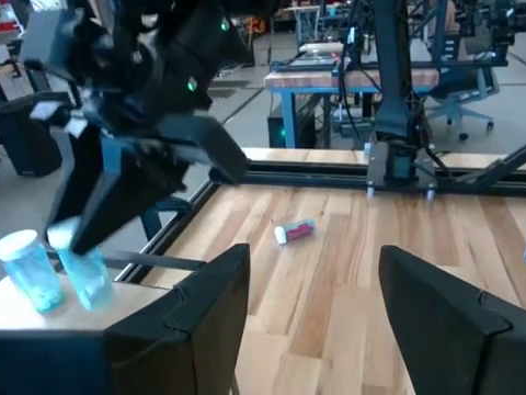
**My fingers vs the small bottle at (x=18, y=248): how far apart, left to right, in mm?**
left: 203

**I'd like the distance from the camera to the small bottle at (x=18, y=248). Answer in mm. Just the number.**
249

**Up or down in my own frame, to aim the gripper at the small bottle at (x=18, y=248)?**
down

